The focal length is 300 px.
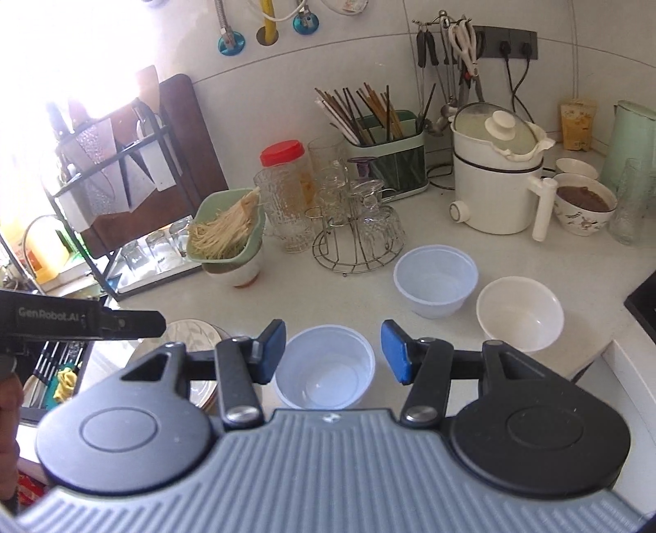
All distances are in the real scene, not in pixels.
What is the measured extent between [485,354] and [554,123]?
1.006 m

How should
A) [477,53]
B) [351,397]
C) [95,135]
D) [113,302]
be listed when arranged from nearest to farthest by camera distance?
[351,397], [95,135], [477,53], [113,302]

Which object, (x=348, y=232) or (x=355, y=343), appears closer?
(x=355, y=343)

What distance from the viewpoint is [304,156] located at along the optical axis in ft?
1.901

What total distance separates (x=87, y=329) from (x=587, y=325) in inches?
20.62

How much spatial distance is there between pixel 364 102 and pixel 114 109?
0.481 meters

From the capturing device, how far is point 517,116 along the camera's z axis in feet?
1.483

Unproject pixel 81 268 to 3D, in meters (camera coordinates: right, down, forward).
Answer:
(-0.769, 0.058, 0.687)

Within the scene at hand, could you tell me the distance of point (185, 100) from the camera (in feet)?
1.647

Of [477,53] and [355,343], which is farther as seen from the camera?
[477,53]

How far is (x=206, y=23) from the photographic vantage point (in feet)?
1.451

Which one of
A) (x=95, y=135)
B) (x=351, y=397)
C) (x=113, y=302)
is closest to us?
(x=351, y=397)

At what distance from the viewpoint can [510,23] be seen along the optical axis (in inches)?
20.46

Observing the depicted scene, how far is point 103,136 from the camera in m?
0.388

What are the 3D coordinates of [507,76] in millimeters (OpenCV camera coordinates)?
(462, -461, 605)

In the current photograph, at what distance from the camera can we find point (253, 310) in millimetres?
473

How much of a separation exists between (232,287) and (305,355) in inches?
8.89

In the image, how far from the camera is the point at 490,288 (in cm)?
34.9

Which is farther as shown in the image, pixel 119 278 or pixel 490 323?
pixel 119 278

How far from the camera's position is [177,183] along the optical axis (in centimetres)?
47.3

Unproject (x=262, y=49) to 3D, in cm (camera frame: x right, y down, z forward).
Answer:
(-14.3, -40.7, 50.5)

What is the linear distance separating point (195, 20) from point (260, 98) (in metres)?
0.234

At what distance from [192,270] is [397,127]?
0.506m
